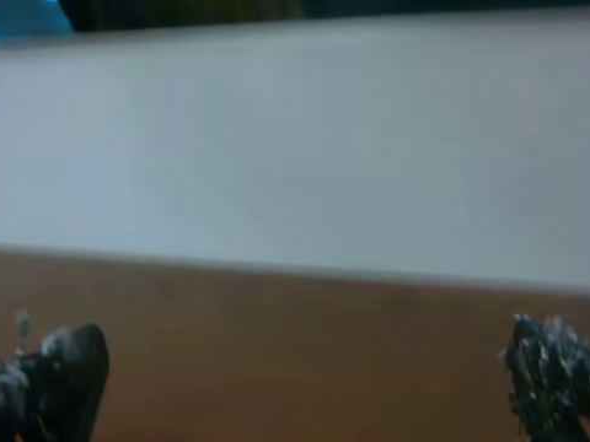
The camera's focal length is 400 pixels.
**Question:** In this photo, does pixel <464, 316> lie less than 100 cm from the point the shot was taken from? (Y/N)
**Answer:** Y.

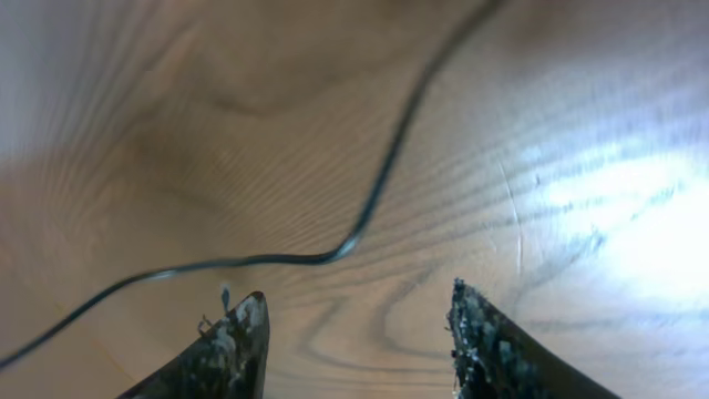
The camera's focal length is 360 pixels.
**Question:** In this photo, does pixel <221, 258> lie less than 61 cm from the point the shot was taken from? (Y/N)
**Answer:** Y.

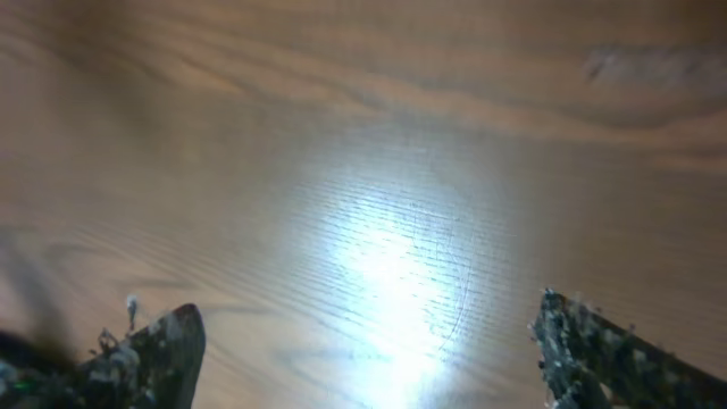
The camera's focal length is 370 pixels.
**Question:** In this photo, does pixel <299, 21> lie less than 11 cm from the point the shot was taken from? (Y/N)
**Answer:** N.

